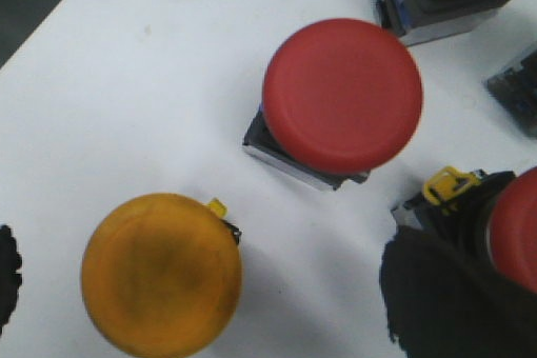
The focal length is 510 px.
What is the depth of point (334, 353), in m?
0.186
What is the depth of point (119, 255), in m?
0.121
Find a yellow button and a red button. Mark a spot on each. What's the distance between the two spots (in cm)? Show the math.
Yellow button: at (161, 275), depth ≈ 11.9 cm
Red button: at (341, 85), depth ≈ 12.4 cm
Gap in the image plane ≈ 6.2 cm
Depth gap = 12.4 − 11.9 = 0.5 cm
Straight-line distance = √(gap in the image plane² + depth gap²) = √(6.2² + 0.5²) = 6.2 cm
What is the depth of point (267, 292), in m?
0.190
